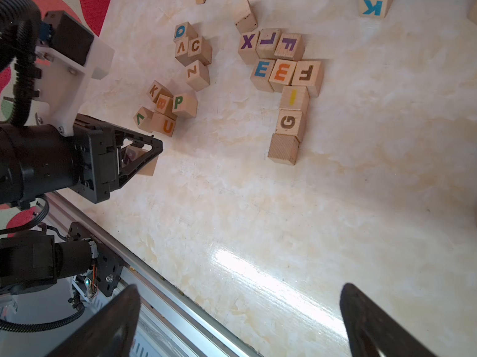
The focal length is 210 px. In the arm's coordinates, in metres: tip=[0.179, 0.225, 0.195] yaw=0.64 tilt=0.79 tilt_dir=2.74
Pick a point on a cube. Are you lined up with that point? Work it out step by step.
Cube: pixel (264, 66)
Going straight down, the gripper lands at: (305, 252)
Offset right in the picture ≈ -0.037 m
Offset up in the picture ≈ 0.230 m
Picture right, in the arm's axes = (cos(yaw), sin(yaw)) = (cos(0.64), sin(0.64)) = (0.802, 0.597)
Picture up, in the arm's axes = (-sin(yaw), cos(yaw)) = (-0.597, 0.802)
Move = offset right × picture right + offset up × picture up = -0.037 × (0.802, 0.597) + 0.230 × (-0.597, 0.802) = (-0.167, 0.162) m
Target = tip + move = (0.179, 0.225) + (-0.167, 0.162) = (0.012, 0.387) m
Length of the move = √((-0.167)² + 0.162²) = 0.233 m
Lined up (within 0.02 m)? 0.233 ≥ 0.02, so no
